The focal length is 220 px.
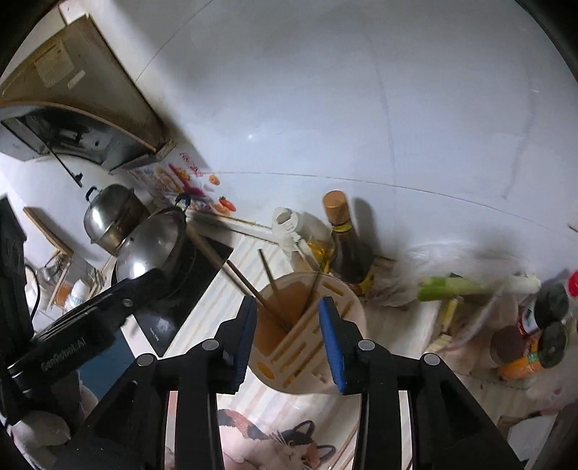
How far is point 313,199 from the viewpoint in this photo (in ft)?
1.184

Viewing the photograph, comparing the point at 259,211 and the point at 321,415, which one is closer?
the point at 321,415

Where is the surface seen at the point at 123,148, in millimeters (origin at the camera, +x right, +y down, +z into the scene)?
(-373, -217, 364)

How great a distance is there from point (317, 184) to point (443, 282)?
22.8cm

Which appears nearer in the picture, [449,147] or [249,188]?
[449,147]

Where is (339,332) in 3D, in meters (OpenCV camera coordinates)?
(0.021, 0.037, 0.089)

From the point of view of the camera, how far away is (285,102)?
0.729ft

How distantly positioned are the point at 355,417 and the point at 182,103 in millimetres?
611

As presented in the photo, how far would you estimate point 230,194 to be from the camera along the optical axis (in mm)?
507

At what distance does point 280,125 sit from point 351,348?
0.870 ft

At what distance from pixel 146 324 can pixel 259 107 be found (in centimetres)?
67.9

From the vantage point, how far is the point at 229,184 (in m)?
0.470

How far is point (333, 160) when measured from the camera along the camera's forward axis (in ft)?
0.874

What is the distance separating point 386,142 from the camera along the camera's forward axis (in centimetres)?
20.2

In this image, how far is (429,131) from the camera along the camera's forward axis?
160 mm

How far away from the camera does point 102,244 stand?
2.153 feet

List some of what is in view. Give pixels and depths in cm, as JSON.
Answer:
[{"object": "holder", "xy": [311, 344], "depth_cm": 20.8}]

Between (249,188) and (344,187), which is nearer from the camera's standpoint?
(344,187)
